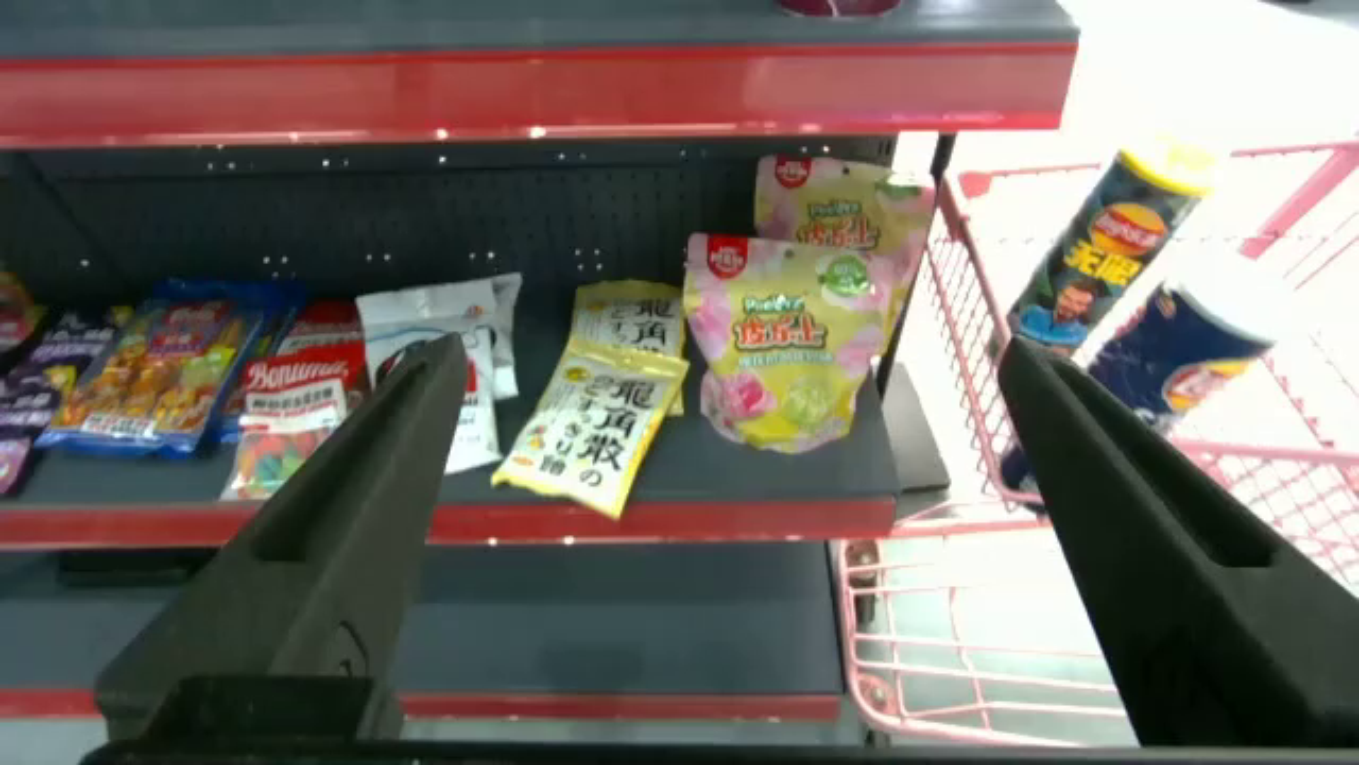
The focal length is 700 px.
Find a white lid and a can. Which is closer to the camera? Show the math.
White lid: pixel (1224, 283), depth ≈ 38.3 cm
Can: pixel (1154, 183), depth ≈ 46.7 cm
Compare the depths: 38.3 < 46.7
Closer: white lid
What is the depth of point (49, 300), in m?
0.848
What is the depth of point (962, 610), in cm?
112.4
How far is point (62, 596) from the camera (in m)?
1.017
